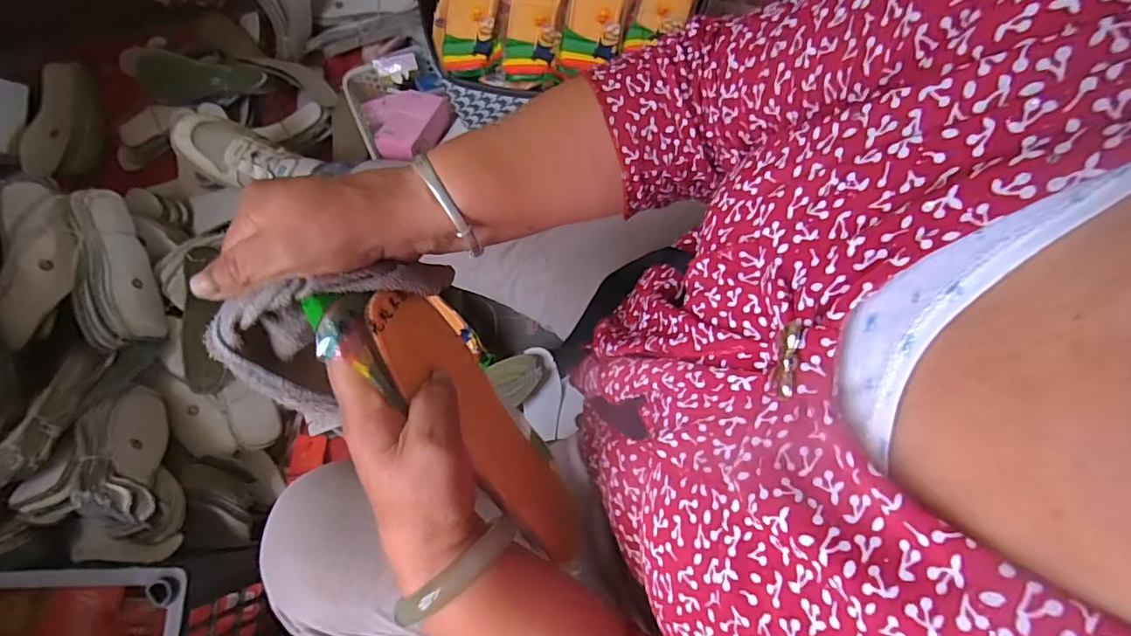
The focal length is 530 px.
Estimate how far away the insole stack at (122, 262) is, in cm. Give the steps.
Opposite edges: (84, 189), (123, 346)
Real size ≈ 23.3 cm
Apparent size = √((123 - 84)² + (346 - 189)²) = 162 px
Distance = focal length × real size / apparent size = 530 × 23.3 / 162 = 76.2 cm
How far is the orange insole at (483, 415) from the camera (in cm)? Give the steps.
Opposite edges: (387, 292), (568, 562)
Real size ≈ 20.5 cm
Apparent size = √((568 - 387)² + (562 - 292)²) = 325 px
Distance = focal length × real size / apparent size = 530 × 20.5 / 325 = 33.4 cm
